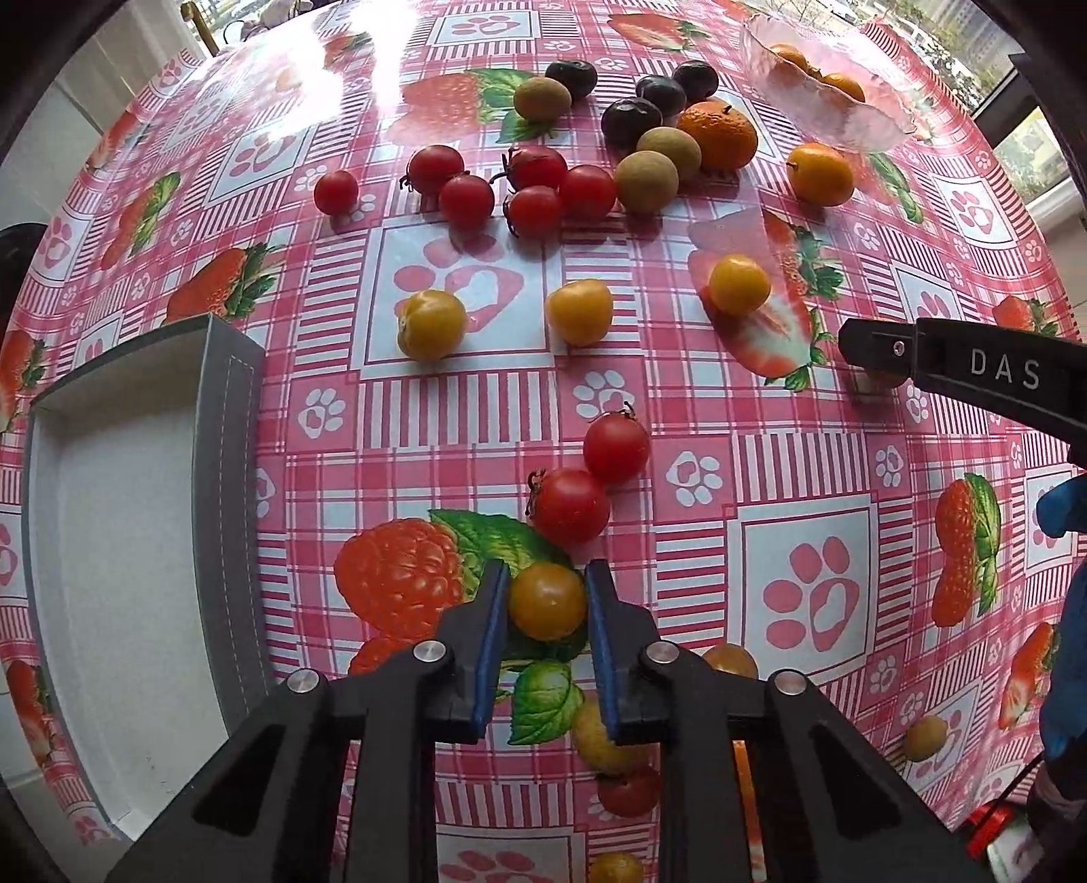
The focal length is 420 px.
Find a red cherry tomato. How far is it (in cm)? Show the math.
Pixel: (568, 501)
Endpoints: (528, 507), (610, 507)
Apparent size = 610 - 528 = 82 px
True size ~ 2.3 cm
Depth = focal length * true size / apparent size = 420 * 2.3 / 82 = 11.8 cm
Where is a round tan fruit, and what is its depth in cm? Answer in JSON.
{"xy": [609, 759], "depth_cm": 10.1}
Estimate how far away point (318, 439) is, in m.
0.13
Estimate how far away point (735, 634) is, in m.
0.13
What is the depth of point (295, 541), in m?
0.13
